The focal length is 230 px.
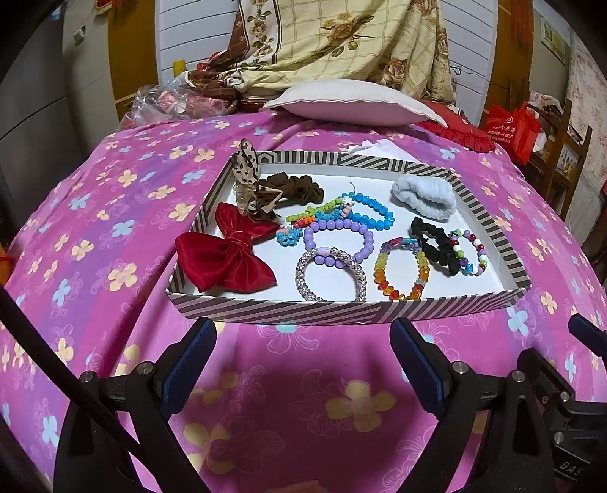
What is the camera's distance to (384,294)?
0.610 feet

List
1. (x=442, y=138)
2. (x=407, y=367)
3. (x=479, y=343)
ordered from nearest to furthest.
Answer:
(x=407, y=367), (x=479, y=343), (x=442, y=138)

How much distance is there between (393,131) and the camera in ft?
1.642

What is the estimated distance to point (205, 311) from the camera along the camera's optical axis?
154 mm

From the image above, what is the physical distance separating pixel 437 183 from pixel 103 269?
417 mm

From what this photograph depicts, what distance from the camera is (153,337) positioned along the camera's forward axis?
0.149m

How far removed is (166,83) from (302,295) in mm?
1289

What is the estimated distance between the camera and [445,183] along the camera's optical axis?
0.251 metres

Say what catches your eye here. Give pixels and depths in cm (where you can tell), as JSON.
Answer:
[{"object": "tangled neon strands", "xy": [309, 218]}, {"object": "bedspread", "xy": [114, 212], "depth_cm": 26.2}, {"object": "tray", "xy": [288, 309], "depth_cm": 14.6}]

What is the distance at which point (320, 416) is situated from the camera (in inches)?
4.87

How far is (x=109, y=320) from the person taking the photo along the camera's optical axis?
0.506 ft

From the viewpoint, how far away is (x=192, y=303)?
0.146 m

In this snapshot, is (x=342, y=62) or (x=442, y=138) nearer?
(x=442, y=138)

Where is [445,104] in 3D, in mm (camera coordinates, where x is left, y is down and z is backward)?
(-682, -718, -792)

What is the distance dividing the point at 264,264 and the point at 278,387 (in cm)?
9.8

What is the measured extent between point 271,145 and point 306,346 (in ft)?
1.127

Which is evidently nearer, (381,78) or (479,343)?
(479,343)

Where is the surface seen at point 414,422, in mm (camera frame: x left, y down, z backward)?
(-77, 116, -117)
